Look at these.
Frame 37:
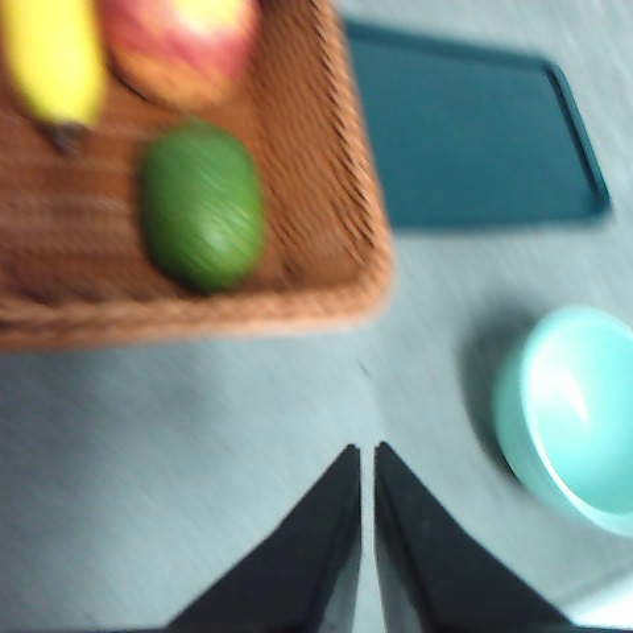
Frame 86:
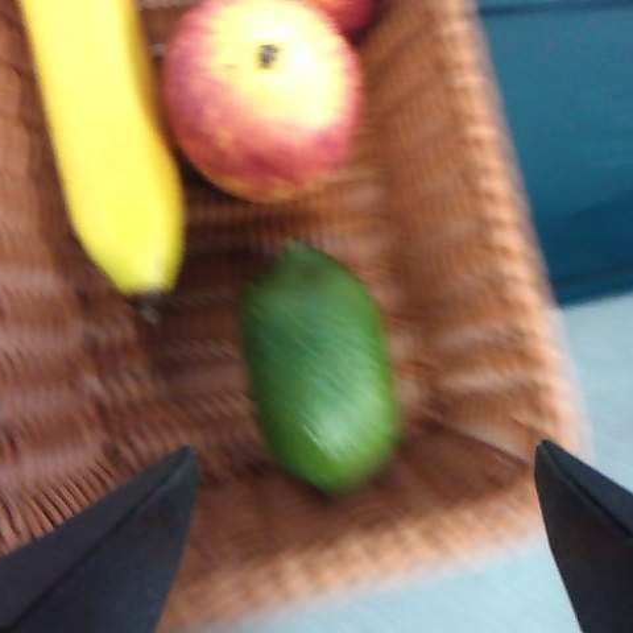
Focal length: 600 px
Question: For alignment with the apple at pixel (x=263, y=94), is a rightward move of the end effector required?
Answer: nope

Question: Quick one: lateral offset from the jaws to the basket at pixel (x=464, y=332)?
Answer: Just about 3.7cm to the right.

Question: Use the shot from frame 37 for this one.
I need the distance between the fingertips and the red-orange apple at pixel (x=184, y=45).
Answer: That's about 23.2cm.

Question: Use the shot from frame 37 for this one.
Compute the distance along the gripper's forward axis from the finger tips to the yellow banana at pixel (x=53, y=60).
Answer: Close to 17.3cm.

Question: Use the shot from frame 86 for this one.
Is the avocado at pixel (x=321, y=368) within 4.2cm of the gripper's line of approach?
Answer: yep

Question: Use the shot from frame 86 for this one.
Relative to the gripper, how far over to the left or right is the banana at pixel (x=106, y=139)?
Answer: 9.1cm to the left to line up with the banana at pixel (x=106, y=139).

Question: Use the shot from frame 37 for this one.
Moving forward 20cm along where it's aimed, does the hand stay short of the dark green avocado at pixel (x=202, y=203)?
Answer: nope

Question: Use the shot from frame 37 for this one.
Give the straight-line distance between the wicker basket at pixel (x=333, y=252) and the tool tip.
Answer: The wicker basket at pixel (x=333, y=252) is 19.1cm away.

